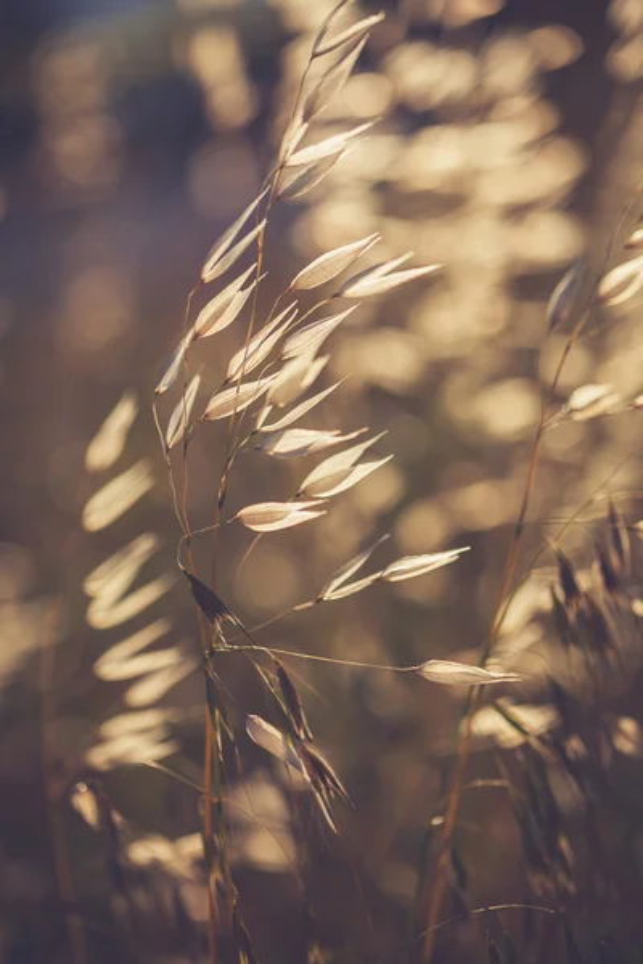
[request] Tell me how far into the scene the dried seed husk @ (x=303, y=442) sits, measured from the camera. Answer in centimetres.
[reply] 28 cm
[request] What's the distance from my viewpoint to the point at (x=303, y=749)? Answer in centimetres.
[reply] 28 cm
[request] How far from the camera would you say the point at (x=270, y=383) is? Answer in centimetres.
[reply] 28 cm
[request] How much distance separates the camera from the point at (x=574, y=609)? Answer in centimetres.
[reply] 30 cm
